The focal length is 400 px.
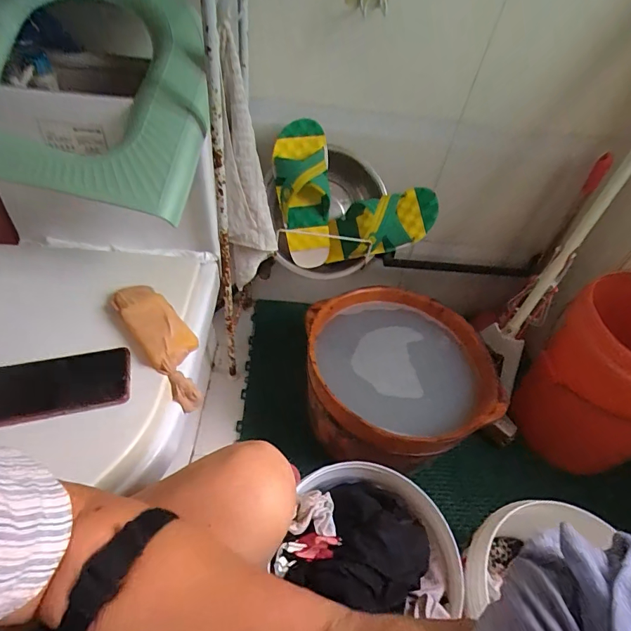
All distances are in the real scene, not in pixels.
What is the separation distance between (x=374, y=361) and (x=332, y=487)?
288 mm

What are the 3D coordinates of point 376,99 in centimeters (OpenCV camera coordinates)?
(11.5, -40.8, 75.4)

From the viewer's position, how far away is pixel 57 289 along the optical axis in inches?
22.46

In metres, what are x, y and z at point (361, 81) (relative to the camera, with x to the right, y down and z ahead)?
(0.083, -0.422, 0.719)

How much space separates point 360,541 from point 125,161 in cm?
58.1

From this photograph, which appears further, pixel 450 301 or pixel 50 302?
pixel 450 301

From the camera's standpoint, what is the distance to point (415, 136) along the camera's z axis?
82.0 centimetres

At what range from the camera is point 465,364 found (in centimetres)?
78.4

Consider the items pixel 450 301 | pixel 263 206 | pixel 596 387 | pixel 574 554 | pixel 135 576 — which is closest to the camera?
pixel 574 554

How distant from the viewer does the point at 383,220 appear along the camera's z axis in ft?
2.446

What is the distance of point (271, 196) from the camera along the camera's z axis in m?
0.801

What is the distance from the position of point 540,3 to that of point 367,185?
39.1 centimetres

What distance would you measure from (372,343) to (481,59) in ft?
1.818

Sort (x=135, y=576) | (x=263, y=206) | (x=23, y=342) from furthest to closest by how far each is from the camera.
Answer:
(x=263, y=206) > (x=23, y=342) > (x=135, y=576)

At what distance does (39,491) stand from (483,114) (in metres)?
0.878

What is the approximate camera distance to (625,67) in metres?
0.685

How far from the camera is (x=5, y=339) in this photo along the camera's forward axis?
0.515 meters

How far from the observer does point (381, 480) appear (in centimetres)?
62.0

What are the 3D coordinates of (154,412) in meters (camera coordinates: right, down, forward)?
(-0.189, 0.113, 0.468)

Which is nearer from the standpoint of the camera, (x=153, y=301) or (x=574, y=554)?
(x=574, y=554)

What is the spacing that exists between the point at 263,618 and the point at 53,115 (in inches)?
24.80

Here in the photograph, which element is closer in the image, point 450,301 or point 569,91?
point 569,91

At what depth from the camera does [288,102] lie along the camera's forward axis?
28.93 inches
